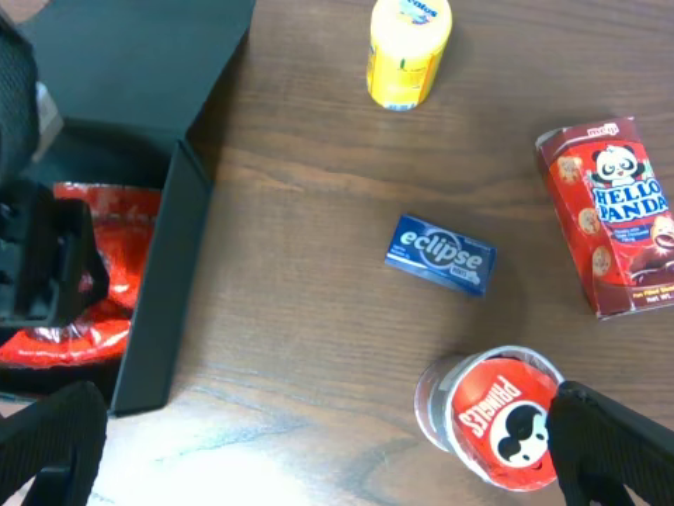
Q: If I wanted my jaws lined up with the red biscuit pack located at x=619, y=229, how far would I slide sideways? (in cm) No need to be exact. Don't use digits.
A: Right twenty-one centimetres.
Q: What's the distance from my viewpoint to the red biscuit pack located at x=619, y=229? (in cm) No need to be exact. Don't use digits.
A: Thirty-two centimetres.
